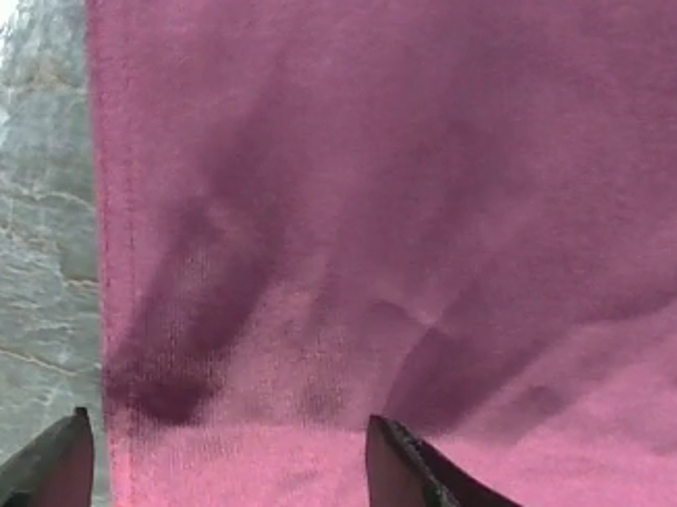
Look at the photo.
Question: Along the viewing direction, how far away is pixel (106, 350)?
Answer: 6 inches

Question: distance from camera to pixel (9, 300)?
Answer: 6 inches

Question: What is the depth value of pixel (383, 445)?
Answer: 5 inches

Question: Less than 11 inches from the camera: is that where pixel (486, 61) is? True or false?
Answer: True

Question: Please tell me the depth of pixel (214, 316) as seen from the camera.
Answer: 6 inches

